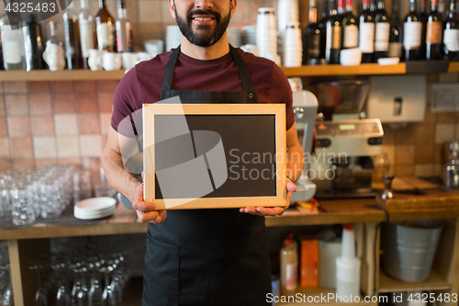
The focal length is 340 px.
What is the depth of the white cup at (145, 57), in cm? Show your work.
Edge pixels: (136, 60), (152, 57)
Real size ≈ 8.2 cm
Size in pixels = √((152 - 136)² + (60 - 57)²) = 16 px
Distance = focal length · real size / size in pixels = 340 · 8.2 / 16 = 174.2 cm
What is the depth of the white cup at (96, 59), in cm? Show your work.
Edge pixels: (95, 48), (95, 70)
Real size ≈ 11.3 cm
Size in pixels = 70 - 48 = 22 px
Distance = focal length · real size / size in pixels = 340 · 11.3 / 22 = 174.6 cm
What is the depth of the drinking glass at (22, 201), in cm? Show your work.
Edge pixels: (20, 182), (24, 225)
Real size ≈ 21.5 cm
Size in pixels = √((24 - 20)² + (225 - 182)²) = 43 px
Distance = focal length · real size / size in pixels = 340 · 21.5 / 43 = 170.0 cm
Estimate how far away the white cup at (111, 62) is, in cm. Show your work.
Edge pixels: (102, 61), (121, 61)
Real size ≈ 10.2 cm
Size in pixels = 121 - 102 = 19 px
Distance = focal length · real size / size in pixels = 340 · 10.2 / 19 = 182.5 cm
